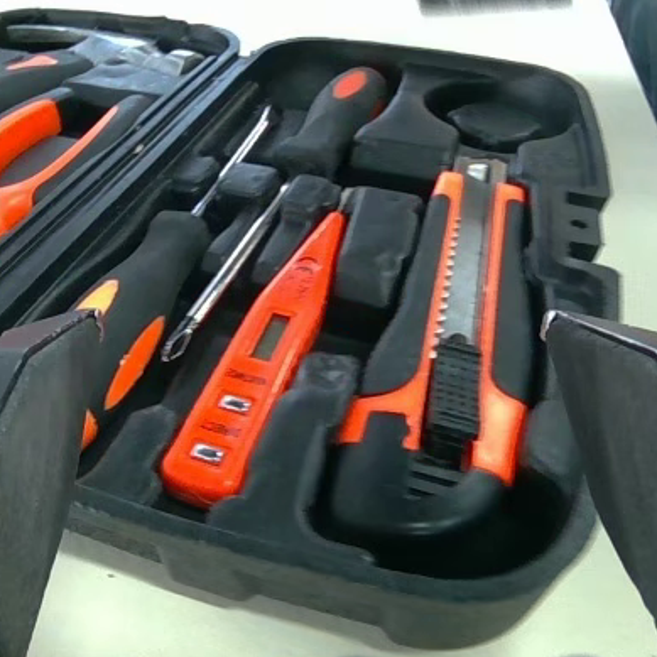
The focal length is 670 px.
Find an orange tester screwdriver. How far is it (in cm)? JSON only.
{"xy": [254, 365], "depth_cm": 15.7}
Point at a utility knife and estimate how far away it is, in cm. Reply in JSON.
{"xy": [458, 348], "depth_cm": 15.9}
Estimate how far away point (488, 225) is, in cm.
20.0
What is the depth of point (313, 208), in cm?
20.5
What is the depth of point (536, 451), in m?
0.14
